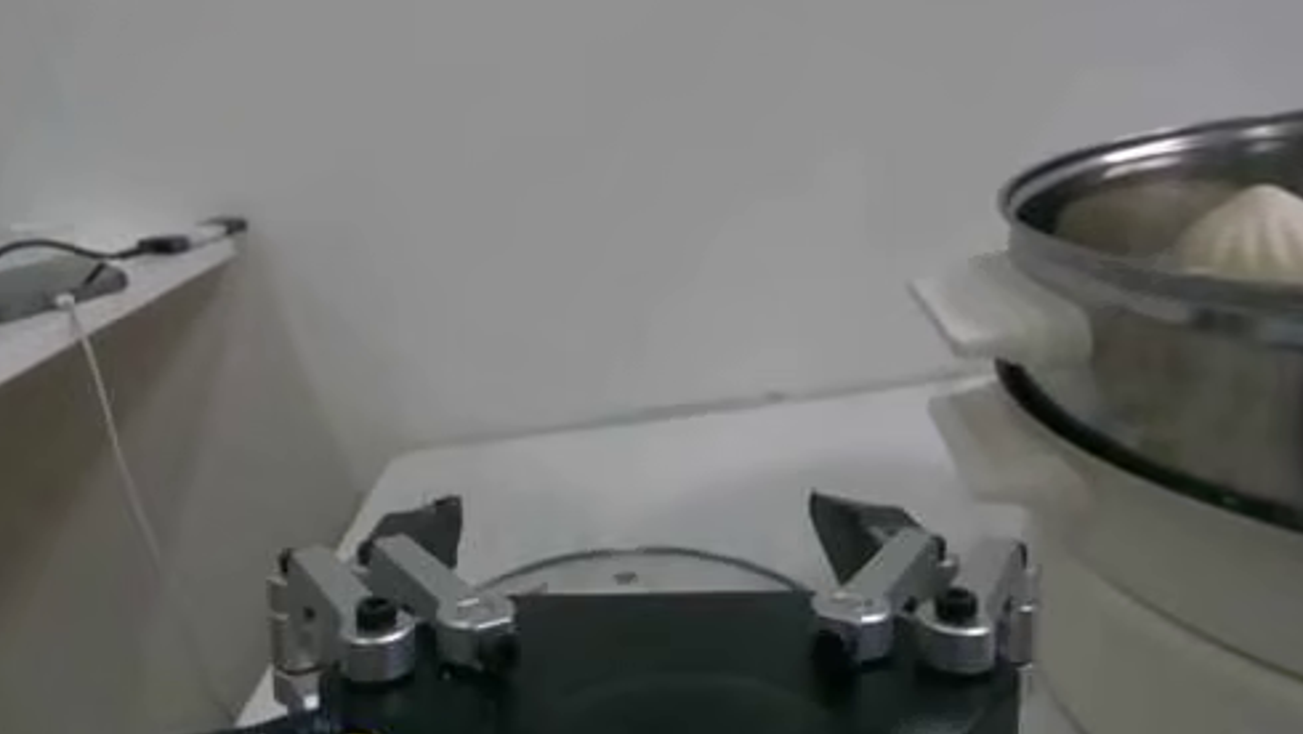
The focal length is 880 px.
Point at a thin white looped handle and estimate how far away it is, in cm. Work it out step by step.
Position in the image: (1001, 320)
Endpoints: (917, 297), (1086, 318)
Size in pixels = √((1086 − 917)² + (318 − 297)²) = 170 px
True size ≈ 6.7 cm
Depth = focal length × true size / size in pixels = 880 × 6.7 / 170 = 34.7 cm
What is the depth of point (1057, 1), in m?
0.625
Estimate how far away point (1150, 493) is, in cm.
28.4
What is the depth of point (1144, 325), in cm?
27.3
